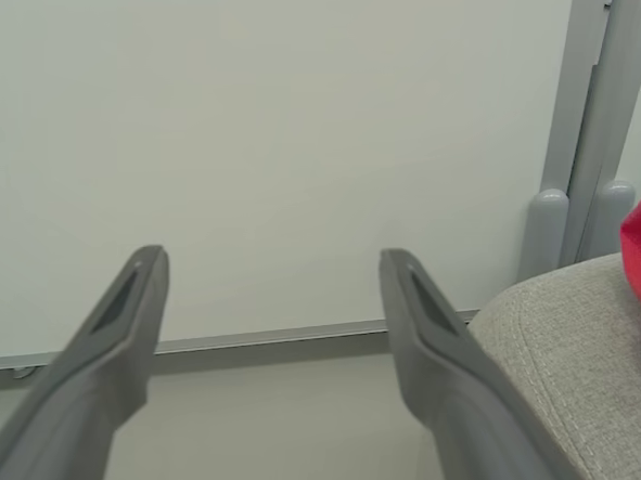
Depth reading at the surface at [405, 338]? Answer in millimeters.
roughly 92 millimeters
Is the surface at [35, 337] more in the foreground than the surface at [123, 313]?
no
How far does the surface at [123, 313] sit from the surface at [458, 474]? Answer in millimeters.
roughly 57 millimeters
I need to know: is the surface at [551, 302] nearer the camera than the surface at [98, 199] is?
yes
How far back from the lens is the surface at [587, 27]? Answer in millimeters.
roughly 498 millimeters
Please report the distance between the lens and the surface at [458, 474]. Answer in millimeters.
roughly 75 millimeters
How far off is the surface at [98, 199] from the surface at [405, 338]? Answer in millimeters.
roughly 506 millimeters
